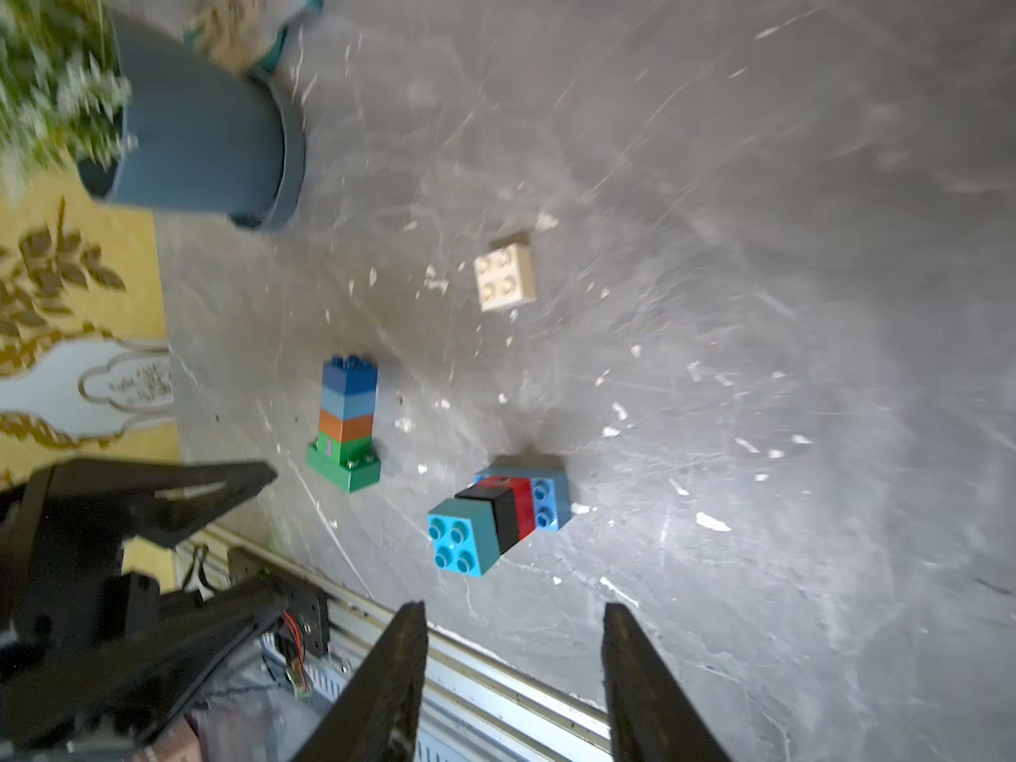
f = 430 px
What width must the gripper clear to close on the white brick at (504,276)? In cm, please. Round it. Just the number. 4
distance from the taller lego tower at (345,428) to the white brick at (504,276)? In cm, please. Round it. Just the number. 19
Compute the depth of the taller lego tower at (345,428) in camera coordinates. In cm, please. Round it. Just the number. 36
